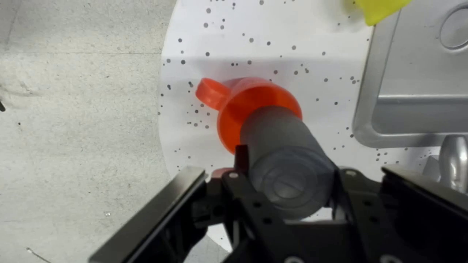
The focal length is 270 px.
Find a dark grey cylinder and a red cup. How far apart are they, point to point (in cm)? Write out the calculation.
Dark grey cylinder: pixel (291, 171), depth ~ 13.2 cm
Red cup: pixel (236, 97), depth ~ 17.8 cm
Difference in the image plane ~ 5.0 cm
Depth difference = 17.8 - 13.2 = 4.6 cm
Total distance = sqrt(difference in the image plane**2 + depth difference**2) = sqrt(5.0**2 + 4.6**2) = 6.8 cm
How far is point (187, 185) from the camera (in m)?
0.114
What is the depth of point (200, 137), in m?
0.229
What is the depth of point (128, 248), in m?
0.077
